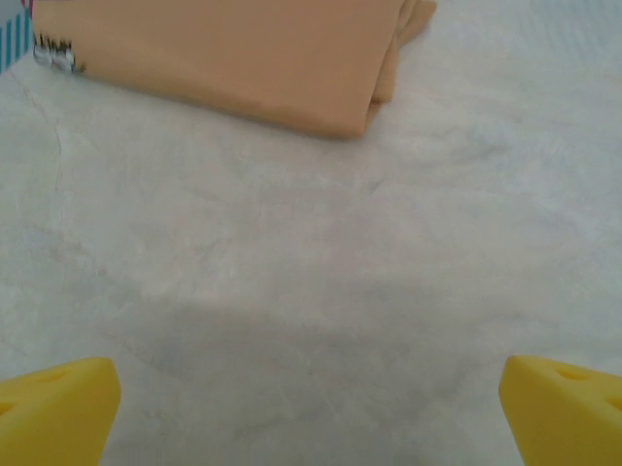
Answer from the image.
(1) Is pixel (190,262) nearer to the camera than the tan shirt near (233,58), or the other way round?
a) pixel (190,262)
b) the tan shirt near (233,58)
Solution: a) pixel (190,262)
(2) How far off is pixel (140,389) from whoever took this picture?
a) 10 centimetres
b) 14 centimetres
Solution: b) 14 centimetres
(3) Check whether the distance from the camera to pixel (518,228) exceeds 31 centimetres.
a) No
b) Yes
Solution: a) No
